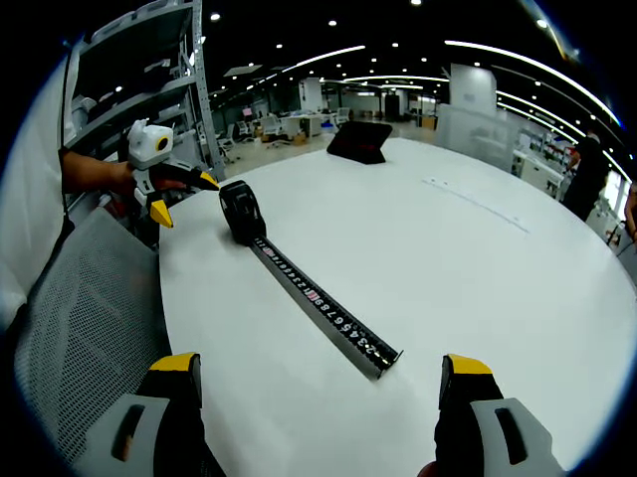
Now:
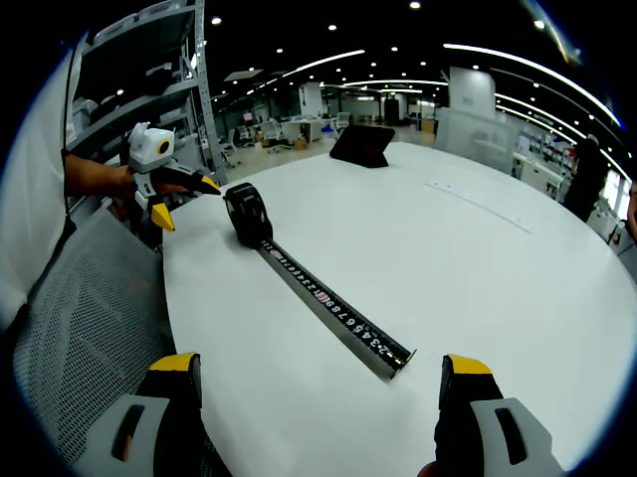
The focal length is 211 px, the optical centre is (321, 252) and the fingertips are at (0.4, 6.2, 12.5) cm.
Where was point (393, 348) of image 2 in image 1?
[381, 348]
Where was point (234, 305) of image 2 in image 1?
[227, 302]
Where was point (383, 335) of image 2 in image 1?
[371, 334]
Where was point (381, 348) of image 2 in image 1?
[369, 347]
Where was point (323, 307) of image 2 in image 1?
[313, 305]
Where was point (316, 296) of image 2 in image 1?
[305, 294]
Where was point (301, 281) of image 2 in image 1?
[291, 279]
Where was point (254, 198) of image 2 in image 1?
[246, 196]
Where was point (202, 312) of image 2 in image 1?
[196, 309]
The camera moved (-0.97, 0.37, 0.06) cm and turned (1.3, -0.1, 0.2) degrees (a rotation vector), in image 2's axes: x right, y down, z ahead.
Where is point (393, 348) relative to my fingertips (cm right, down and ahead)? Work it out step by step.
Match in image 1: (381, 348)
Lens distortion: too large to triangulate
Depth by eye ≈ 15.5 cm
Right of the camera ≈ 6.0 cm
Down from the camera ≈ 8.0 cm
From the fingertips = (right, down, depth) − fingertips = (6.0, 8.0, 15.5) − (0.4, 6.2, 12.5) = (5.6, 1.8, 3.0) cm
Would the fingertips close on that exact spot? no
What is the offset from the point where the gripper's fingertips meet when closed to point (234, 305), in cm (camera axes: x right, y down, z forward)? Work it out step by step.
Match in image 1: (227, 302)
Lens distortion: small
Corrected for the turn = (227, 302) rotated by (-1.3, 0.1, -0.2) degrees = (227, 307)
Parallax in x = 227 − 234 = -7 px, too small to triangulate
Depth by eye ≈ 21.9 cm
Right of the camera ≈ -9.9 cm
Down from the camera ≈ 6.1 cm
From the fingertips = (right, down, depth) − fingertips = (-9.9, 6.1, 21.9) − (0.4, 6.2, 12.5) = (-10.3, -0.1, 9.4) cm
Would the fingertips close on that exact spot? no
